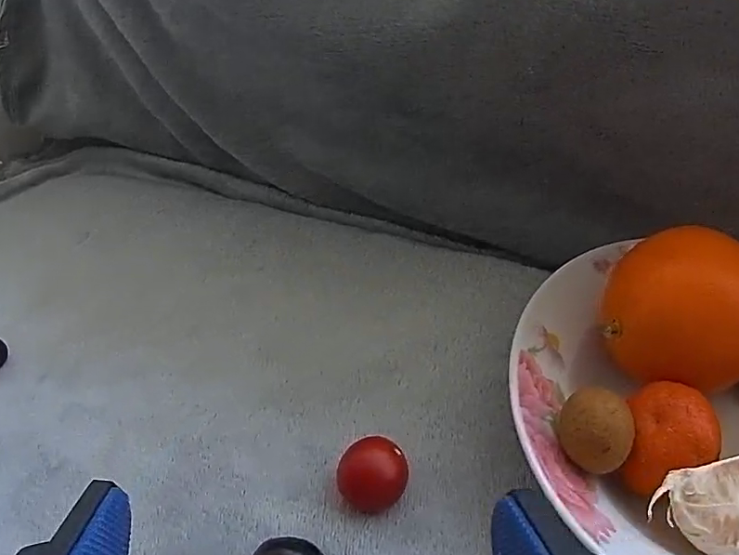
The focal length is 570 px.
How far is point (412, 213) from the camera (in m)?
0.292
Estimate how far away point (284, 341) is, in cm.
25.7
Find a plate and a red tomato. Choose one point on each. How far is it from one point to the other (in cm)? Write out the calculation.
Plate: pixel (557, 345), depth ≈ 20.3 cm
Red tomato: pixel (371, 470), depth ≈ 18.4 cm
Offset across the image ≈ 8.5 cm
Depth offset = 20.3 - 18.4 = 1.9 cm
Distance = √(offset across the image² + depth offset²) = √(8.5² + 1.9²) = 8.7 cm
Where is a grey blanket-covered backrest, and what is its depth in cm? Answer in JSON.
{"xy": [536, 59], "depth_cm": 19.0}
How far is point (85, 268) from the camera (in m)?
0.326
